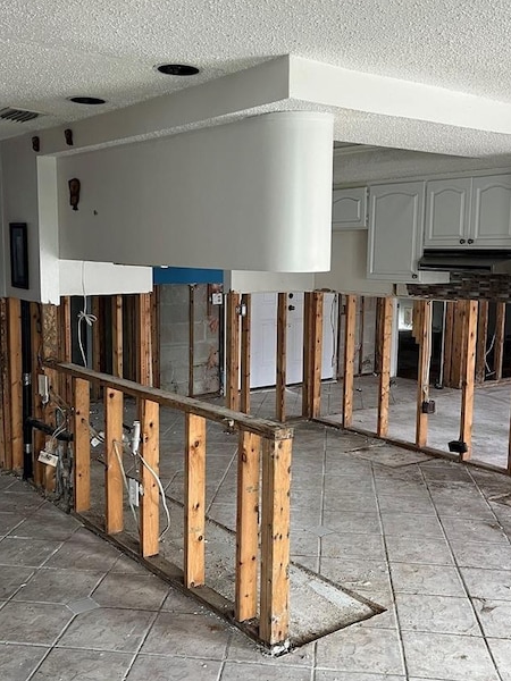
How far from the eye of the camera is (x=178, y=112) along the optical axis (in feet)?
10.6

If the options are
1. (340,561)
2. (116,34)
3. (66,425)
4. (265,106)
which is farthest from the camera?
(66,425)

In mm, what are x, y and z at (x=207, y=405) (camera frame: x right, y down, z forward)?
(-227, 307, 3298)

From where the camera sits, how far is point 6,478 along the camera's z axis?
5.21m

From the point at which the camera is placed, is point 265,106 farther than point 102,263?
No

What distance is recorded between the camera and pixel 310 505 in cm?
484

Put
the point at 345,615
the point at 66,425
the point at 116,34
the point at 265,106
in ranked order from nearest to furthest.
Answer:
the point at 116,34, the point at 265,106, the point at 345,615, the point at 66,425

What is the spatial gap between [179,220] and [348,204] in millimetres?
3175

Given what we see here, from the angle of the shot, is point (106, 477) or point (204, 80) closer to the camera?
point (204, 80)

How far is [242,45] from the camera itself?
2.51 meters

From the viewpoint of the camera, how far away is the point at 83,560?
3857mm

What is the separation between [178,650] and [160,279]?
16.4 feet

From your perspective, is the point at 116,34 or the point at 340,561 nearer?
the point at 116,34

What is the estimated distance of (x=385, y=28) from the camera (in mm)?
2316

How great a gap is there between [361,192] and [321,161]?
11.1 feet

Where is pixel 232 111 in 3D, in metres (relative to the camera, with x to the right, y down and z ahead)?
(-0.10, -0.96, 2.94)

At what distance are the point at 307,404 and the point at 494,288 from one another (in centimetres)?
236

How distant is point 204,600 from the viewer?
3.39m

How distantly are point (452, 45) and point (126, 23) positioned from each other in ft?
3.73

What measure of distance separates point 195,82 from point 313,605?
250cm

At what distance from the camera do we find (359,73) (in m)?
2.88

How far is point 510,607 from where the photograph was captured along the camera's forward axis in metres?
3.43

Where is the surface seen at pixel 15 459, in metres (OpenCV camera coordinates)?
(-1.80, 0.89, 5.26)
